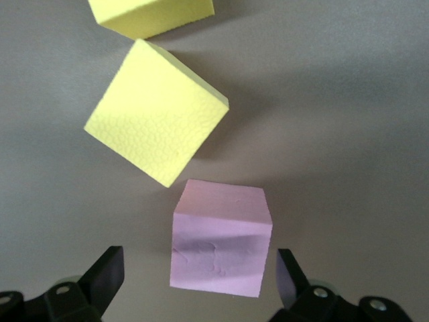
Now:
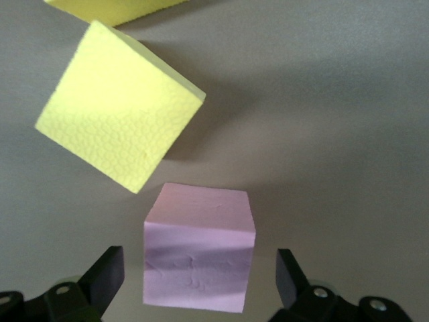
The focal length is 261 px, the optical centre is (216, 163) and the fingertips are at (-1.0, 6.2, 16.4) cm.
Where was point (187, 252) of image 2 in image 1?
[211, 241]
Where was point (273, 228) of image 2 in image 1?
[287, 222]
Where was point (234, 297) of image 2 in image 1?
[251, 283]
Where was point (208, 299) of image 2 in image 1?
[228, 284]
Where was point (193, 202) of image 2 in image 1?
[215, 197]
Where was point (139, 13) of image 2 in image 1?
[170, 27]
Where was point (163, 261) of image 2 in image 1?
[189, 249]
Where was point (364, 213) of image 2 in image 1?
[373, 211]
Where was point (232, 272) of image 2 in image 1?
[251, 260]
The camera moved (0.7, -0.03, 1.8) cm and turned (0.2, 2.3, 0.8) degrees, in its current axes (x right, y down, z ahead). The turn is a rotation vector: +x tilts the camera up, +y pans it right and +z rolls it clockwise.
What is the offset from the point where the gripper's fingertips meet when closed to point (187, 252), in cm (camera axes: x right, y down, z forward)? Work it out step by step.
Match in image 1: (211, 241)
Lens distortion: small
Without the rotation = (211, 241) rotated by (-0.2, -2.3, -0.8) degrees = (202, 242)
Disparity in x = 202 - 187 = 15 px
Pixels from centre = 202 - 216 = -14 px
Depth = (focal length · move right - pixels from centre · move ahead) / disparity = (261 · 0.7 - (-14) · 1.8) / 15 = (182.7 - (-25.2)) / 15 = 207.9 / 15 = 13.9 cm
Right of the camera = (x - centre x) · depth / focal length = (187 - 216) · 13.9 / 261 = -1.5 cm
Down from the camera = (y - centre y) · depth / focal length = (252 - 163) · 13.9 / 261 = 4.7 cm
Offset = (right, down, depth) - fingertips = (-1.5, 4.7, 13.9) - (-1.0, 6.2, 16.4) = (-0.5, -1.5, -2.5) cm
Between the fingers? maybe
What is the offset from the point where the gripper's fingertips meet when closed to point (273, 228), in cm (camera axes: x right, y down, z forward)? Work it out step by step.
Match in image 1: (287, 222)
Lens distortion: small
Without the rotation = (287, 222) rotated by (-0.2, -2.3, -0.8) degrees = (277, 221)
Disparity in y = 221 - 228 = -7 px, too small to triangulate
Depth by eye ≈ 21.1 cm
Right of the camera = (x - centre x) · depth / focal length = (273 - 216) · 21.1 / 261 = 4.6 cm
Down from the camera = (y - centre y) · depth / focal length = (228 - 163) · 21.1 / 261 = 5.3 cm
Offset = (right, down, depth) - fingertips = (4.6, 5.3, 21.1) - (-1.0, 6.2, 16.4) = (5.6, -0.9, 4.7) cm
Between the fingers? no
